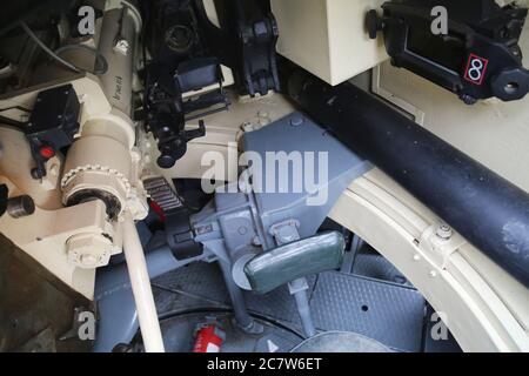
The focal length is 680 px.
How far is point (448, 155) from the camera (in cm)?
176.6
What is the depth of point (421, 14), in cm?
161.1
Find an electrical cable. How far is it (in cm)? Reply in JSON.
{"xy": [68, 47], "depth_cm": 176.5}
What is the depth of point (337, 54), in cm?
177.8
